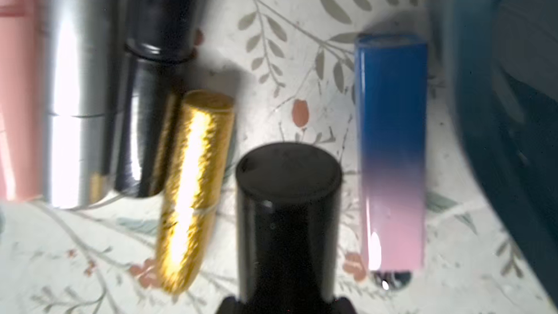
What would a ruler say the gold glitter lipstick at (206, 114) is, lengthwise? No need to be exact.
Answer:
Somewhere around 7 cm.
